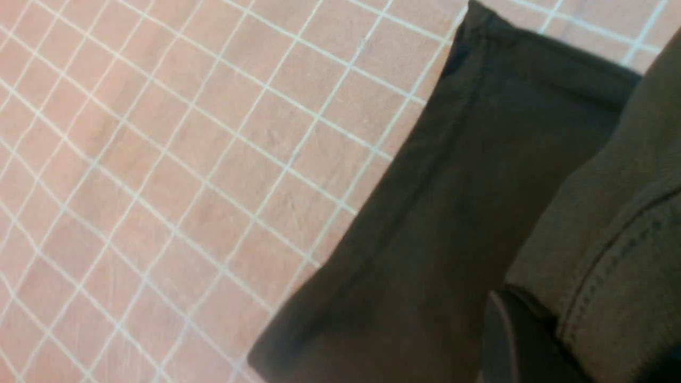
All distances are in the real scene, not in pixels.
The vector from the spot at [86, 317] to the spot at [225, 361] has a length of 13 centimetres.
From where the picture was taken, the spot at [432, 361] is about 26 centimetres away.
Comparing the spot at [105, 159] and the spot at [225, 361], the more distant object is the spot at [105, 159].
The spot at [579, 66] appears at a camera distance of 26 centimetres.
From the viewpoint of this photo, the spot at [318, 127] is 32 centimetres away.
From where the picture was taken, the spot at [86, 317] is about 36 centimetres away.
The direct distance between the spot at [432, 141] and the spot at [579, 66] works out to 9 centimetres.
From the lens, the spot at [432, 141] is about 28 centimetres away.
